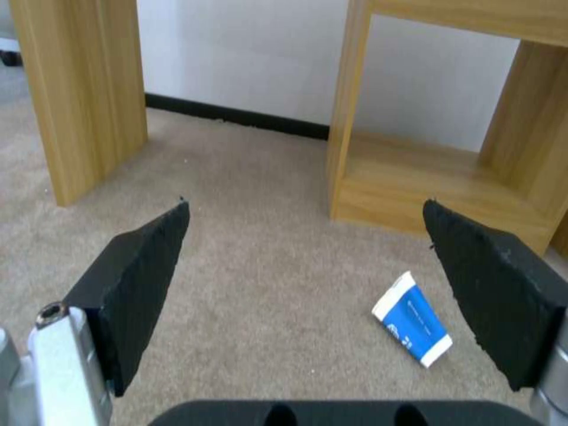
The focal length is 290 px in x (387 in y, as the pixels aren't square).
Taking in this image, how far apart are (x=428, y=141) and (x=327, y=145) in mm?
417

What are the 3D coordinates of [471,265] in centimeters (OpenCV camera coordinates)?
(6.6, 1.4, 9.9)

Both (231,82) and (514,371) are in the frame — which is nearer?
(514,371)

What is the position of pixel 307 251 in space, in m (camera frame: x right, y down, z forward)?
(0.058, 0.069, 0.691)

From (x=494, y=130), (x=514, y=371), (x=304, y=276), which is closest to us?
(x=514, y=371)

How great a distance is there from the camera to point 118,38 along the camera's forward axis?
807mm

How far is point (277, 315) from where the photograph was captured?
0.545 m

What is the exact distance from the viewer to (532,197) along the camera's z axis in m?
0.796

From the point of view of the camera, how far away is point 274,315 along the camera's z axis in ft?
1.788

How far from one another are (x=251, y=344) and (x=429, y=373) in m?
0.311

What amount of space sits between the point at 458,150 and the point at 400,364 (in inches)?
31.71

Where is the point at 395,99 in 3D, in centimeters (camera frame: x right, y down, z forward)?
(44.5, -34.1, 113.4)

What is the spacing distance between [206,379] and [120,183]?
1.841 ft

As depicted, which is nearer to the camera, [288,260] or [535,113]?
[288,260]

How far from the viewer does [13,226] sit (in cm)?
63.2

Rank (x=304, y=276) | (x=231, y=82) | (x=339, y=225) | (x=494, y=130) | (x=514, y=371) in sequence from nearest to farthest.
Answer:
(x=514, y=371) < (x=304, y=276) < (x=339, y=225) < (x=494, y=130) < (x=231, y=82)

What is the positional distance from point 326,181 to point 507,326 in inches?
34.73

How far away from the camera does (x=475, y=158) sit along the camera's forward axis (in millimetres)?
1016

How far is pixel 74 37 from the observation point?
0.652 m

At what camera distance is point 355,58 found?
0.672 m

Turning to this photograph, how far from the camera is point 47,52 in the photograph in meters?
0.586

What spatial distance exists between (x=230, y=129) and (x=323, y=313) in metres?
0.799

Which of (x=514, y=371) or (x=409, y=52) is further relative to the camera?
(x=409, y=52)
